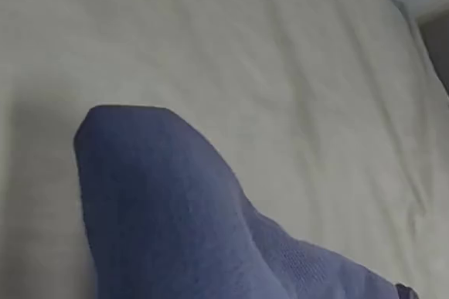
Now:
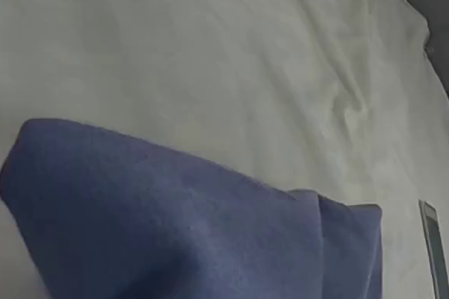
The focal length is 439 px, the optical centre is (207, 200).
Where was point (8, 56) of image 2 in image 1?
[266, 170]
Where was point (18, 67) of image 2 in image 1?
[270, 178]
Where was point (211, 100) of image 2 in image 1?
[347, 206]
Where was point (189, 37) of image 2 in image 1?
[336, 160]
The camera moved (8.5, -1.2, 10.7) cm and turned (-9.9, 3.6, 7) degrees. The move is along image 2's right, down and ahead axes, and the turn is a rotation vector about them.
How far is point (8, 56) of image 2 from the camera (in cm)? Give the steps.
Same point in image 1: (266, 170)
Lens distortion: too large to triangulate
Estimated depth ≈ 14.3 cm
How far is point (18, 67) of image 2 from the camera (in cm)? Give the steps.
Same point in image 1: (270, 178)
Lens distortion: too large to triangulate
Estimated depth ≈ 14.6 cm
